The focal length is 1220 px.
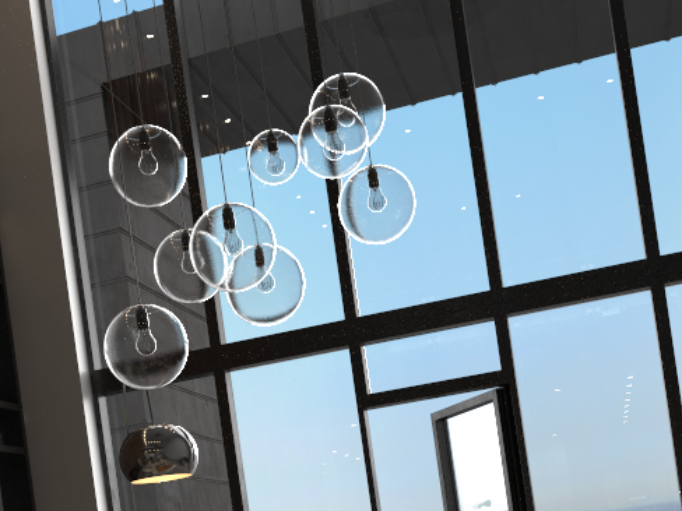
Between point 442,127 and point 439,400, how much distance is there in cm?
1768

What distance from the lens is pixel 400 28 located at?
7903 millimetres

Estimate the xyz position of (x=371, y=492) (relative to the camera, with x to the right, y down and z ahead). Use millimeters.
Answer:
(194, 1373, 7216)

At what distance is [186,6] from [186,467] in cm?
422

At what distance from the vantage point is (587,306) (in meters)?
7.30

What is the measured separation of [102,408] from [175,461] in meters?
3.17

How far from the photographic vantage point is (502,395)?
7.27 meters

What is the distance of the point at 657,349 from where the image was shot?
7.16 m

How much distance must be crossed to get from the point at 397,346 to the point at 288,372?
682 millimetres

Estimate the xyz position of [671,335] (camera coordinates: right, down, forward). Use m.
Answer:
(1.81, 0.46, 7.06)

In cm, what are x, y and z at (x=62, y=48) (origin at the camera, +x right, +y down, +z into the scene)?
(-182, -132, 838)

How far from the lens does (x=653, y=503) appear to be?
6.97 metres

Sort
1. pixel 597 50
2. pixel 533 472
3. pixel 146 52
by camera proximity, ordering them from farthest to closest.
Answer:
pixel 146 52 → pixel 597 50 → pixel 533 472

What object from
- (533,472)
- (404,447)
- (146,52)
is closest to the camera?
(533,472)

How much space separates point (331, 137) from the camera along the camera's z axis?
337 centimetres

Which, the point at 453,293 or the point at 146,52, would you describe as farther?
the point at 146,52

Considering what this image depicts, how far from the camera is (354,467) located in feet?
24.2

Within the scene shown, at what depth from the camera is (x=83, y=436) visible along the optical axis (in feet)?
24.6

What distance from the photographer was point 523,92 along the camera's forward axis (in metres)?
7.65

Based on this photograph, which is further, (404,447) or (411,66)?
(404,447)

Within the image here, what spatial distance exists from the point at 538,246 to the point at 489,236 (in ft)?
0.95

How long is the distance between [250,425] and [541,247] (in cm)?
199
